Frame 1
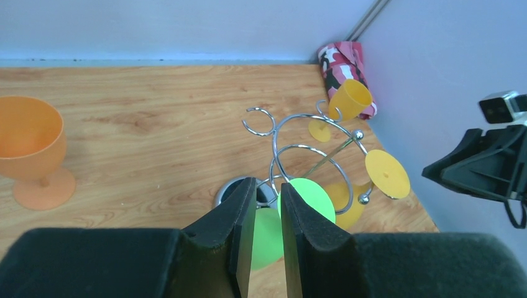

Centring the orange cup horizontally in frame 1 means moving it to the right.
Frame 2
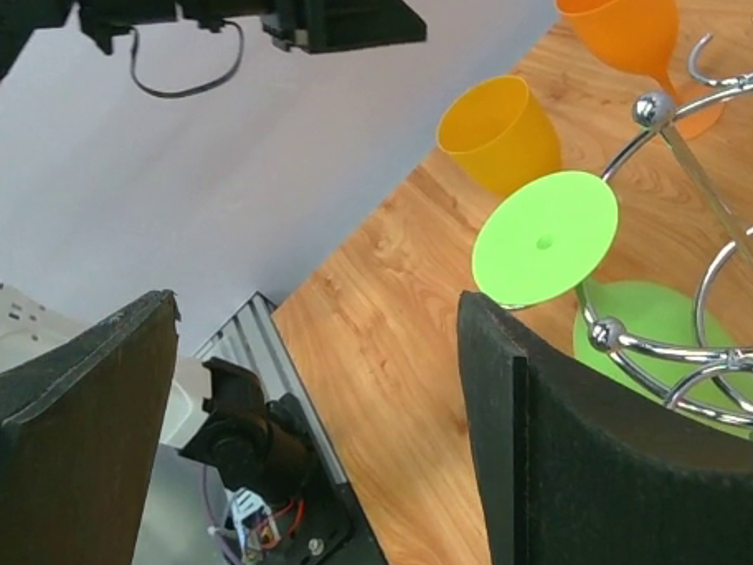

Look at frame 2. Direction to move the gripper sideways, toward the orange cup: right.
